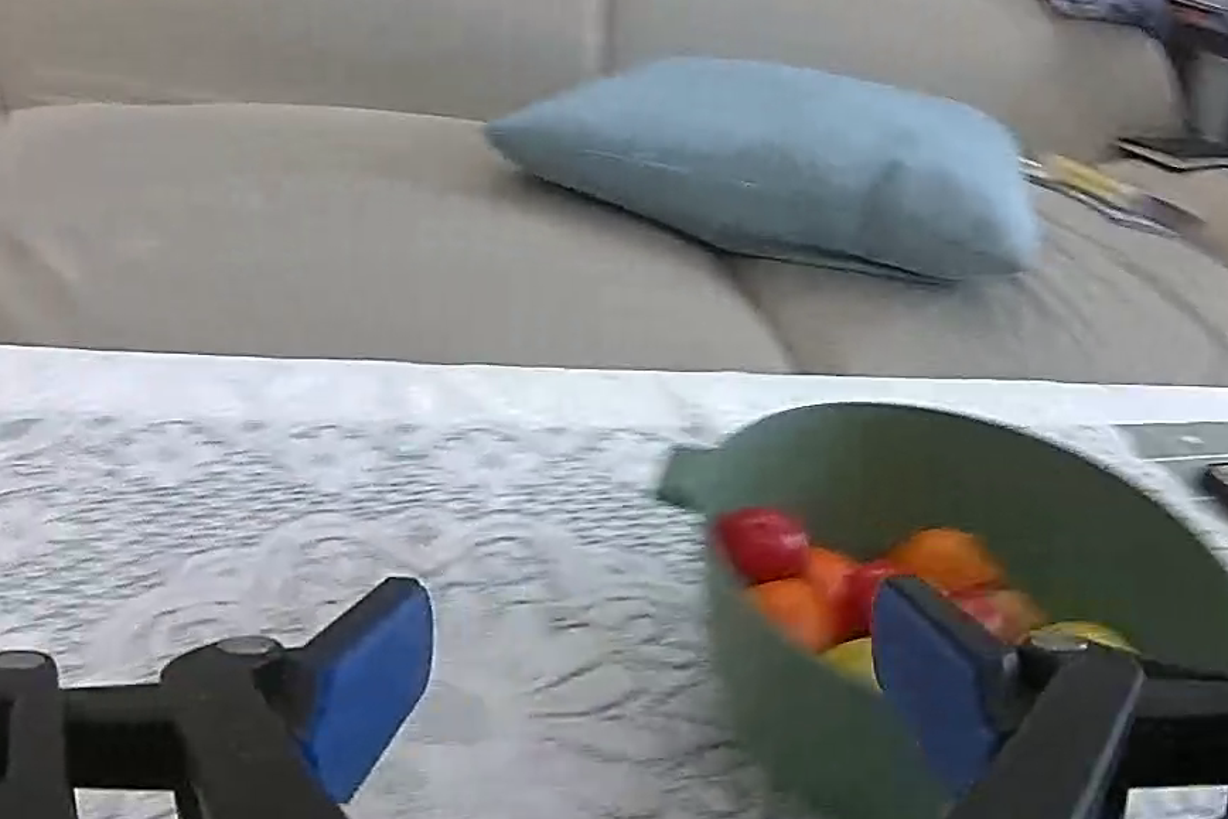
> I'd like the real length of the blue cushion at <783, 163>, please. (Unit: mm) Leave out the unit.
449
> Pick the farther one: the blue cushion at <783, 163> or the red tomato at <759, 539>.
blue cushion
